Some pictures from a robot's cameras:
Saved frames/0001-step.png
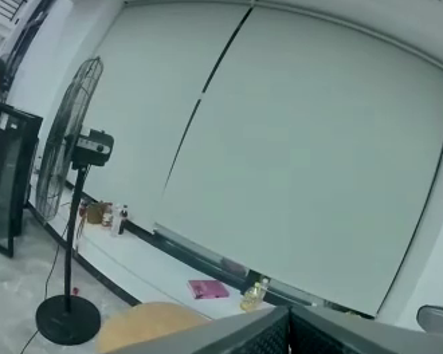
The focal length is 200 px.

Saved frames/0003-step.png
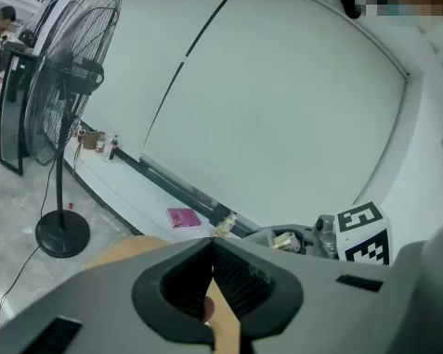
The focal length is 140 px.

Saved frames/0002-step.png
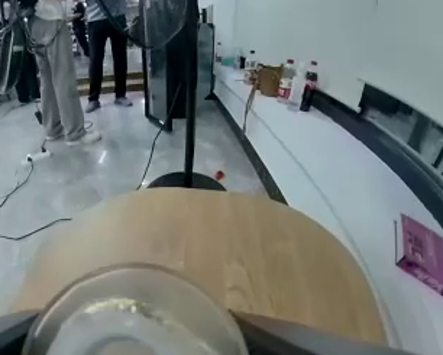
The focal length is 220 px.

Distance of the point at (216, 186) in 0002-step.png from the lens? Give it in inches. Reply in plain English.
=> About 44.4 in.
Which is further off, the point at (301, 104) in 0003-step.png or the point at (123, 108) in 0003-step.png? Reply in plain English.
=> The point at (123, 108) in 0003-step.png.
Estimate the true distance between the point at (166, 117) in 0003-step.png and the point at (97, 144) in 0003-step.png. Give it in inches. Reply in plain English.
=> Somewhere around 27.5 in.
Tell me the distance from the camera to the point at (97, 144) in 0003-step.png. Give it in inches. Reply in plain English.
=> The camera is 37.3 in from the point at (97, 144) in 0003-step.png.
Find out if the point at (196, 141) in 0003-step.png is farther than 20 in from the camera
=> yes
